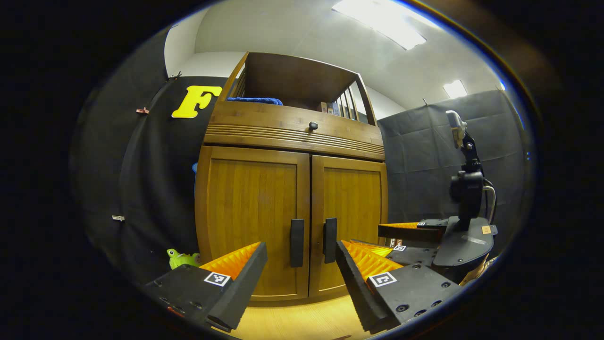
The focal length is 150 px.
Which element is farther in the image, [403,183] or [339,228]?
[403,183]

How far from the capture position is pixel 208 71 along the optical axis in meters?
0.880

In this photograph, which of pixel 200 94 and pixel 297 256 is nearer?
pixel 297 256

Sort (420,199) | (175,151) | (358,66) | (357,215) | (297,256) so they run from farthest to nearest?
1. (358,66)
2. (420,199)
3. (175,151)
4. (357,215)
5. (297,256)

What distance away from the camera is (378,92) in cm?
203.4

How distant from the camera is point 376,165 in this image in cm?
47.4

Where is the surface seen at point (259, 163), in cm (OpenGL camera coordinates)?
(-10.1, 2.2, -35.6)

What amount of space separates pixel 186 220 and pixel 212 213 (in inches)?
21.81

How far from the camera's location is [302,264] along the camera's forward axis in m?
0.330

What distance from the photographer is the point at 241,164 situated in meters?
0.343

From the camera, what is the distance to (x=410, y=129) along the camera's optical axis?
1.053 metres

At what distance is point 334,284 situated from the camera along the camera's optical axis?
1.130 ft

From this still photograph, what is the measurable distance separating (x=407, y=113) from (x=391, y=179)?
75.3 centimetres

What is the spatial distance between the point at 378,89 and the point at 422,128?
1.567 meters

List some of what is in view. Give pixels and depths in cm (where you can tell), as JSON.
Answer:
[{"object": "wooden shoe cabinet", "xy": [288, 137], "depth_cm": 39.2}, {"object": "green frog toy", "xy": [181, 258]}, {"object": "blue cloth", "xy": [255, 99]}]

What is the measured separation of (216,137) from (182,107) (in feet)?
2.499

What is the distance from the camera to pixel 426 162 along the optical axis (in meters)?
0.906

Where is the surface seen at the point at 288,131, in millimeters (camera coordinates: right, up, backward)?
(-34, 122, -397)
